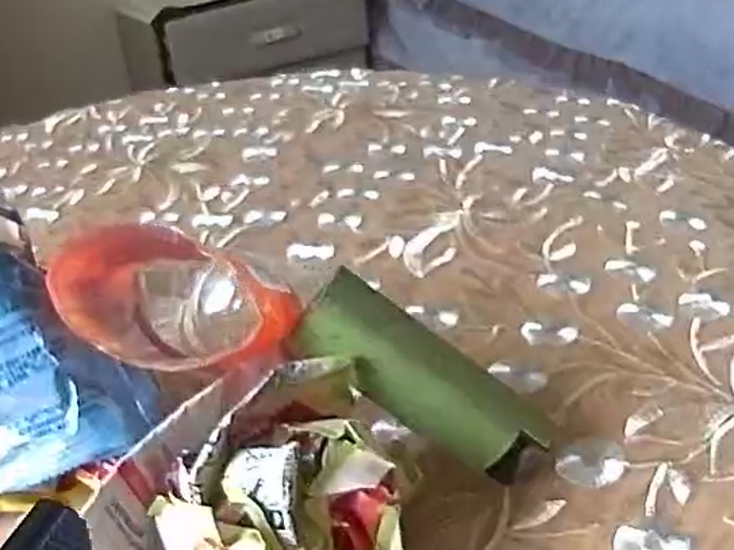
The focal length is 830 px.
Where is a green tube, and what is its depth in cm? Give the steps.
Position in the image: (426, 377)
Endpoints: (310, 301), (523, 452)
Span in pixels = √((523 − 310)² + (452 − 301)²) = 261 px
Real span ≈ 8.1 cm
Depth = focal length × real span ÷ span in pixels = 830 × 8.1 ÷ 261 = 25.8 cm
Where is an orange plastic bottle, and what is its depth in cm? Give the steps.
Position in the image: (162, 303)
Endpoints: (135, 366), (197, 242)
Span in pixels = √((197 − 135)² + (366 − 242)²) = 139 px
Real span ≈ 4.3 cm
Depth = focal length × real span ÷ span in pixels = 830 × 4.3 ÷ 139 = 25.7 cm
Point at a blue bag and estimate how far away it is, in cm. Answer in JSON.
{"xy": [14, 377], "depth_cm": 24.5}
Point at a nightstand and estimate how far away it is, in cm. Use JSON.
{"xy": [243, 33], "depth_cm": 159.7}
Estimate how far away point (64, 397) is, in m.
0.249
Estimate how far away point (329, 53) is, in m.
1.715
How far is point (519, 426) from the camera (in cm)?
25.8
